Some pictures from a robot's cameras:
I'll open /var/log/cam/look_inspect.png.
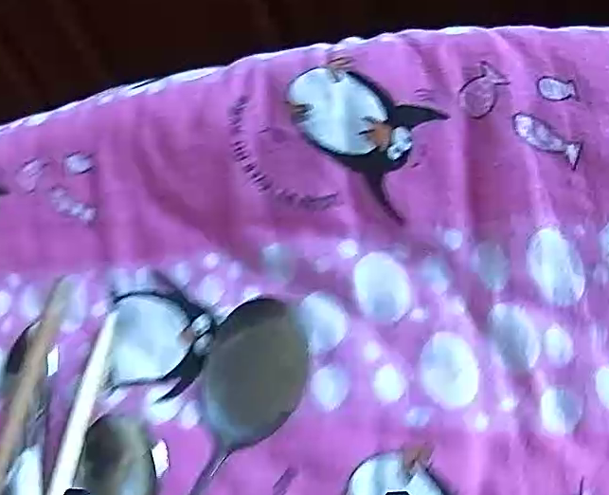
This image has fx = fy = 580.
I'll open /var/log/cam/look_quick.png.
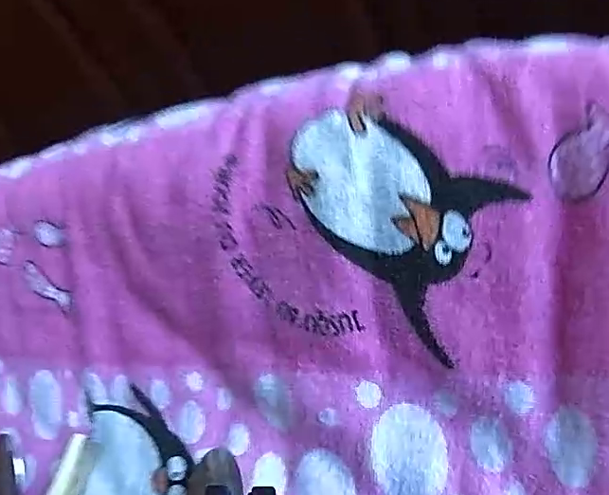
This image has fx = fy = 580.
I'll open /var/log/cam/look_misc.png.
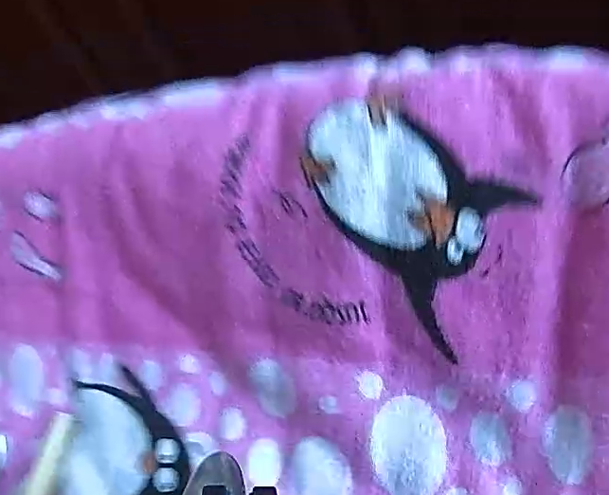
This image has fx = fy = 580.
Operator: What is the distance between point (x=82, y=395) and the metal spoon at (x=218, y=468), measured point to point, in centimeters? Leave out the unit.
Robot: 6.2
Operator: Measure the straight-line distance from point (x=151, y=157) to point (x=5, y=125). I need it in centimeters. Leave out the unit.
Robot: 93.5
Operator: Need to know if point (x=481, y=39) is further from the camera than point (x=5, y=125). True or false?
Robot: False
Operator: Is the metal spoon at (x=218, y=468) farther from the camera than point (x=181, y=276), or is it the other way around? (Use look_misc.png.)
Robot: point (x=181, y=276)
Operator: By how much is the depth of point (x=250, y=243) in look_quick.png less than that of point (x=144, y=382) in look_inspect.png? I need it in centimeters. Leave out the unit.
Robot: 5.6
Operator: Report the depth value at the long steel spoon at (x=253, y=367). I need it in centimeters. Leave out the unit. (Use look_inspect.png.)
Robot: 19.6
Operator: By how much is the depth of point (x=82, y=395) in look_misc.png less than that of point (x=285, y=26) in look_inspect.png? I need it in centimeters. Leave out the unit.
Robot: 63.1
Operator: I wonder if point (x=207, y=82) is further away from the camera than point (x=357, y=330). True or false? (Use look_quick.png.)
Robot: True
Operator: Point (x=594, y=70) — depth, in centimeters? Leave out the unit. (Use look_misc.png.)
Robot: 12.5
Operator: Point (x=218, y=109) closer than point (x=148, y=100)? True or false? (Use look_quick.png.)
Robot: True
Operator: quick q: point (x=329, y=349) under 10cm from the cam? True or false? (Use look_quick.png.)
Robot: False
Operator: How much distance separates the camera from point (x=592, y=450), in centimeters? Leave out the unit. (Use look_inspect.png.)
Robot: 15.1
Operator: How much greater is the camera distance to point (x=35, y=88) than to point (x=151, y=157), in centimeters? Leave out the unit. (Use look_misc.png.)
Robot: 70.5
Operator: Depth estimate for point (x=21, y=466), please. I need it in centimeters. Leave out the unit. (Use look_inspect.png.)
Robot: 17.9
